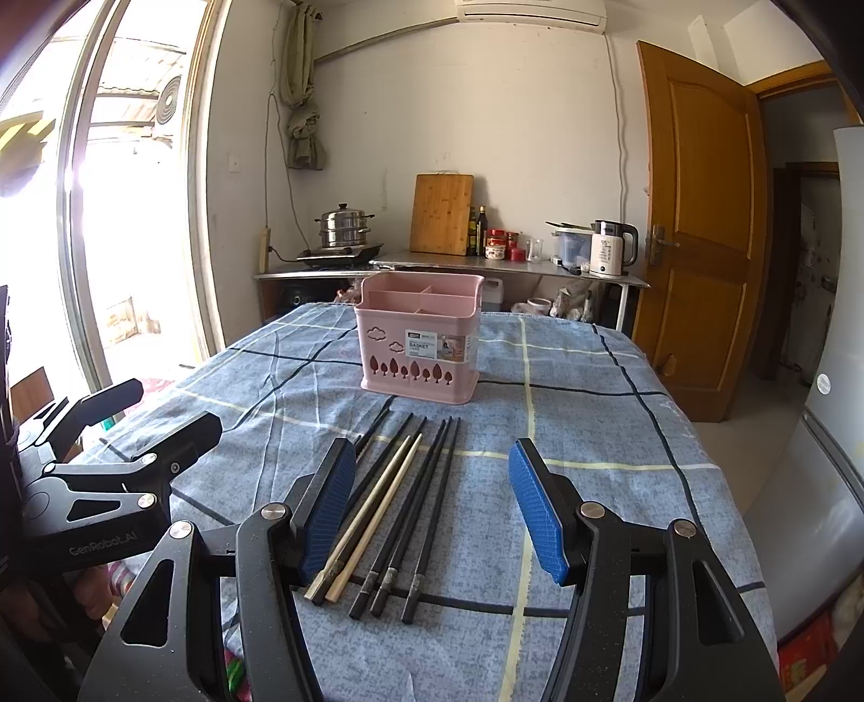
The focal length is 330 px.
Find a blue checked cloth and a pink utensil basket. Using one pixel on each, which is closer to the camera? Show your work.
Blue checked cloth: at (574, 386), depth ≈ 42.5 cm
Pink utensil basket: at (418, 323), depth ≈ 37.0 cm
Depths: 37.0 < 42.5
Closer to the camera: pink utensil basket
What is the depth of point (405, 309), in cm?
41.7
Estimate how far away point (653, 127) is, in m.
0.915
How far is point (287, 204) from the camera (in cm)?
156.8
